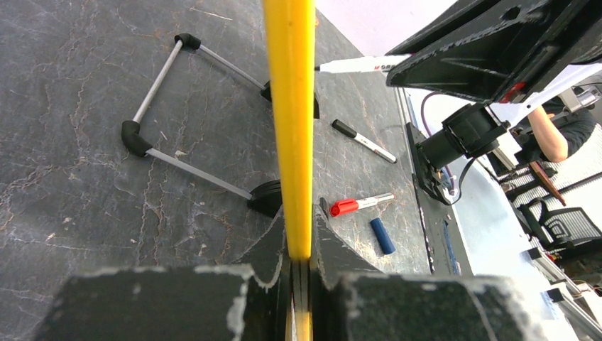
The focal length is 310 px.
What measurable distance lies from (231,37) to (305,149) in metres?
0.349

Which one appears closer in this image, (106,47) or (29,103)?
(29,103)

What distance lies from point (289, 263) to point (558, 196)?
3.969 m

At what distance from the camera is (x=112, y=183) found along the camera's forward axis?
7.15 inches

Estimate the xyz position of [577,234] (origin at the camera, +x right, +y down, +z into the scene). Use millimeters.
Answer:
(1859, 424, 2086)

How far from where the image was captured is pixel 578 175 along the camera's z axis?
3169 mm

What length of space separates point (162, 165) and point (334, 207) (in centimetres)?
16.7

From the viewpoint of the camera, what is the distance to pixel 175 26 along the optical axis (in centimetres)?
30.1

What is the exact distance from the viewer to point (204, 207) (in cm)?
21.7

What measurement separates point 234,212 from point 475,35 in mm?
201

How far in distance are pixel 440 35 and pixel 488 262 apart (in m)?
0.490

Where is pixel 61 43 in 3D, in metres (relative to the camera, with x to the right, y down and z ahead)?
(-0.166, -0.087, 0.207)

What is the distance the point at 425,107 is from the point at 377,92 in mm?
293

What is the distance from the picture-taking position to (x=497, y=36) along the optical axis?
0.195 metres

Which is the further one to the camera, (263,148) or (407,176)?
(407,176)

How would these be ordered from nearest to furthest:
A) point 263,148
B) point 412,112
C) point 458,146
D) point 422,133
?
point 263,148 → point 458,146 → point 422,133 → point 412,112

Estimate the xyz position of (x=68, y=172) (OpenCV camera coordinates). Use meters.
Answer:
(-0.131, 0.000, 0.168)

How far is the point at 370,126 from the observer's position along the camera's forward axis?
51.9 cm

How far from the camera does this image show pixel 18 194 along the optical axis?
0.488ft

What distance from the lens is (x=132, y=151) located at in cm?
20.0

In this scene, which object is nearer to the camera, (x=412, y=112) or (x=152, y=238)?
(x=152, y=238)

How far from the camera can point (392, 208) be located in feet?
1.351

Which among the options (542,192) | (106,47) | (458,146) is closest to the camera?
(106,47)
